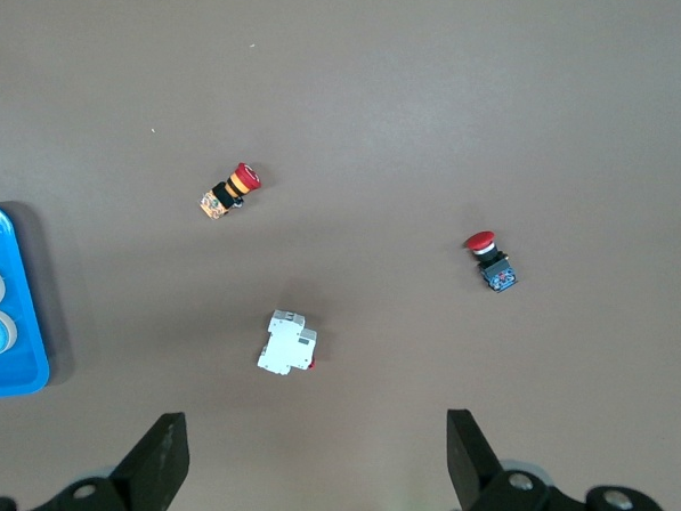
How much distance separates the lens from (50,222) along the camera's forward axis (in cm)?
59.5

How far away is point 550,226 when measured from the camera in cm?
59.5

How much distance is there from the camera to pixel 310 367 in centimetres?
61.2

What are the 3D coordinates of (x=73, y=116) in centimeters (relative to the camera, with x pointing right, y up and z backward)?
(-34.4, 17.9, -56.9)

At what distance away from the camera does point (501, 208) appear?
0.590 metres

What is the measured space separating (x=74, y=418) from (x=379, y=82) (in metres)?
0.645

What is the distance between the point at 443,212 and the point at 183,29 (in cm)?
40.4

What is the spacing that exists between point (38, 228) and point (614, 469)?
2.990 ft

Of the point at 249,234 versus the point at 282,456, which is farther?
the point at 282,456

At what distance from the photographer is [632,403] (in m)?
0.646

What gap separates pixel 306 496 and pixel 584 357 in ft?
1.536

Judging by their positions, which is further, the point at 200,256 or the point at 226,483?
the point at 226,483

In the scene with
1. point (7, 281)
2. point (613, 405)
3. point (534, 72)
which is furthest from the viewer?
point (613, 405)

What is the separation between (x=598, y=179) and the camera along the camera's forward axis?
0.582 meters

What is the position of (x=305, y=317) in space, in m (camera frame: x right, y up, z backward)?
(-0.050, -0.087, -0.621)

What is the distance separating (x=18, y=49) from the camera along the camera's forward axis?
1.813ft

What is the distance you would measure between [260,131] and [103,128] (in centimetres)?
20.4

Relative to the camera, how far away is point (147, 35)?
0.549 meters

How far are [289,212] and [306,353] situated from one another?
190mm

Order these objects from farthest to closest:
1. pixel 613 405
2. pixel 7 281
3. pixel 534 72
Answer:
pixel 613 405 → pixel 7 281 → pixel 534 72

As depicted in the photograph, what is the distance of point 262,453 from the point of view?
66.3 cm

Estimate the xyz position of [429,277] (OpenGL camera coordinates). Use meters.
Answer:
(0.123, -0.031, -0.610)

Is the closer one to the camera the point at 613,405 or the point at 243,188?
the point at 243,188
